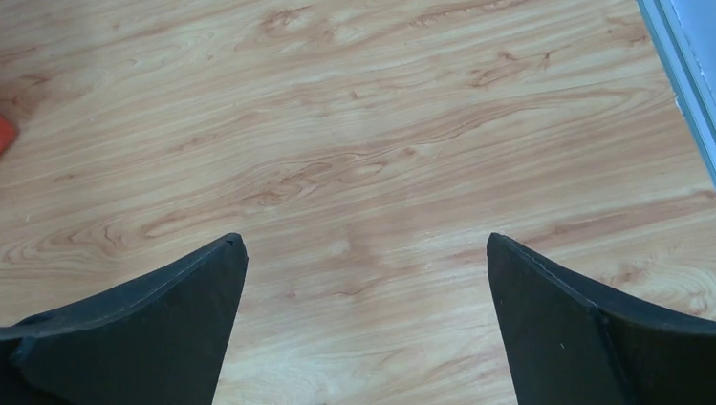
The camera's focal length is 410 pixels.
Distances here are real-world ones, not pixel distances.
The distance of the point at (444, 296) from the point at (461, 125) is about 169 millimetres.
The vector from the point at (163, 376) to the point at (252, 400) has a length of 336 millimetres.
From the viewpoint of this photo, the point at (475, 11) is 426 millimetres away.
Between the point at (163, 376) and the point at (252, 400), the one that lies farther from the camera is the point at (252, 400).
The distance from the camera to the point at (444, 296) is 384 millimetres.
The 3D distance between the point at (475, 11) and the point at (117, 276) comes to 463 millimetres.
